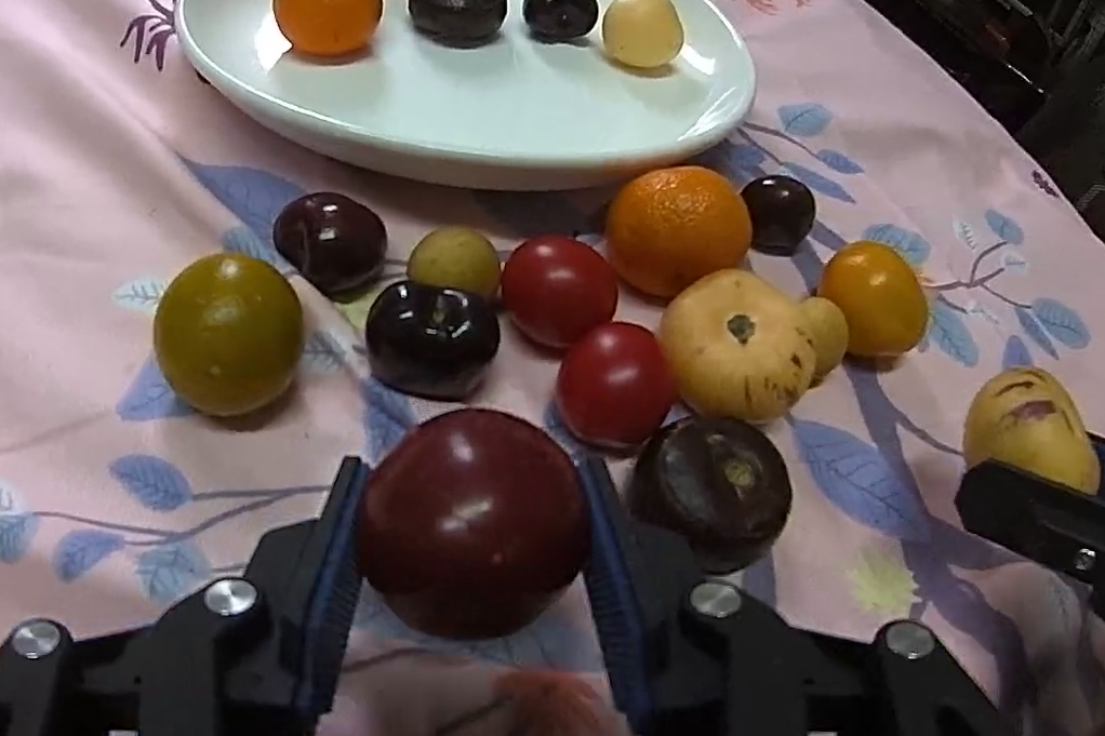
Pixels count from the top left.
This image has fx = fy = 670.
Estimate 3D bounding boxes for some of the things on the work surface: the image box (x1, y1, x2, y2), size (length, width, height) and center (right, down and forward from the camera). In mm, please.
- green round fruit: [154, 253, 304, 417]; [34, 31, 32]; [-77, -3, 147] mm

